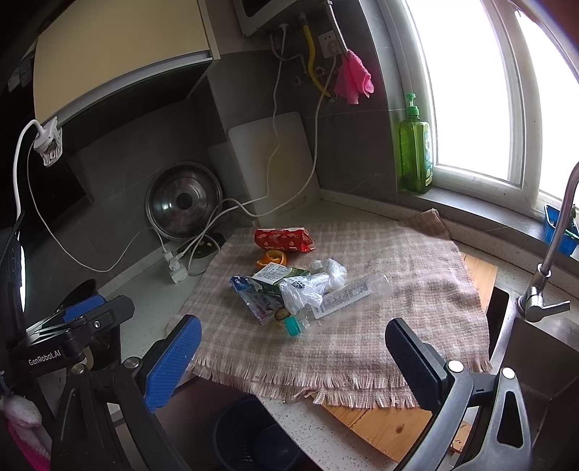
**Which sits in front relative to the camera, the surface at (470, 247) or the surface at (314, 398)?**
The surface at (314, 398) is the nearer one.

**How far does the camera sit from the surface at (339, 190), in centimeters?**
Looks like 77.6 cm.

**Quick one: depth of the surface at (399, 193), in centimeters?**
58.5 cm or so.

**If you measured from the camera, would the surface at (157, 239) or the surface at (333, 108) be closer?**
The surface at (333, 108), I think.

**How far is the surface at (475, 304) from where the picture was taken, in centimeters?**
Estimated at 29.1 cm.

**Estimate the distance that separates the surface at (470, 247) and the surface at (475, 304). Measure in centimeters.**
Approximately 22.5 cm.

**dist the surface at (399, 193) to the surface at (314, 398), in centimeters?**
It comes to 56.9 cm.

